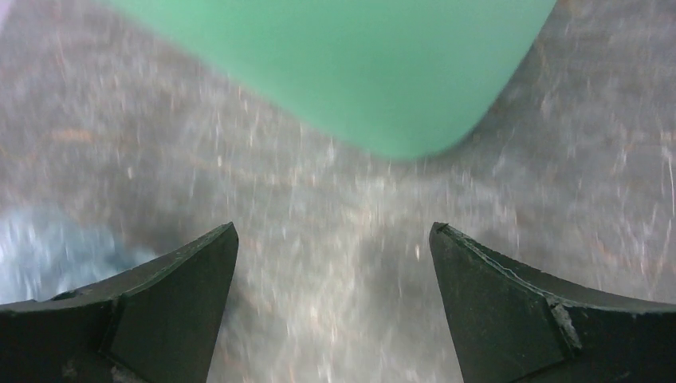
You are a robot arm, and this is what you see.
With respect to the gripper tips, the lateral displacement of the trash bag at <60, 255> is 0.160 metres to the left.
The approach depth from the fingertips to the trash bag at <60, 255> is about 0.016 metres.
